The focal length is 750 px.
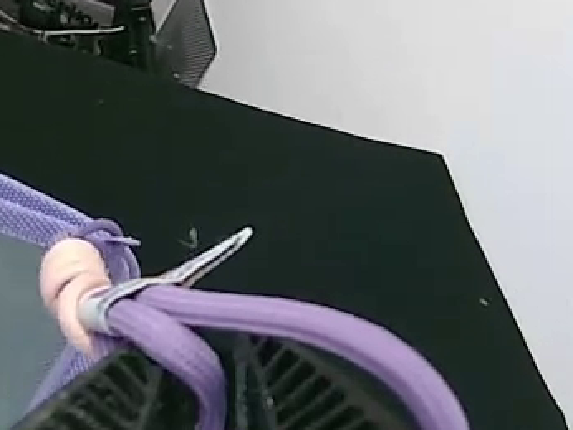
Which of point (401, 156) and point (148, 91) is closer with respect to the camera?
point (148, 91)

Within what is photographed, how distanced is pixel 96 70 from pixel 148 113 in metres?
0.054

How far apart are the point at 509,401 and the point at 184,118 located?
1.091ft

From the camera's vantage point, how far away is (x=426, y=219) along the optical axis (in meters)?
0.678

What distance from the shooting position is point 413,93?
84.6cm

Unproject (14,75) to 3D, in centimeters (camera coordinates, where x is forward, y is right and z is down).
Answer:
(53.2, -19.6, -10.1)

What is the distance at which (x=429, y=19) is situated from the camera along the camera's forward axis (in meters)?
0.847

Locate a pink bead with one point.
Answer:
(68, 280)

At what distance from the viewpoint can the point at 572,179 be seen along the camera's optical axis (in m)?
0.642

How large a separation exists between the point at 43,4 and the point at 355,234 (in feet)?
4.625

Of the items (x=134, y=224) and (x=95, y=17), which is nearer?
(x=134, y=224)

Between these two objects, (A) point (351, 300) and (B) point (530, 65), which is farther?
(B) point (530, 65)

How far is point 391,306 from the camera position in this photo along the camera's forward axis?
57.4 centimetres

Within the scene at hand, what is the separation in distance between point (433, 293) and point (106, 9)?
4.931 ft

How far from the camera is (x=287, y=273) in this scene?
540 mm

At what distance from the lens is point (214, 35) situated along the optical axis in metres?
1.381

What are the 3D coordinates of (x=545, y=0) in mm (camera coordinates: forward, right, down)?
(705, 241, -200)

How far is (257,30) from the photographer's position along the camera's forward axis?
1.230 meters
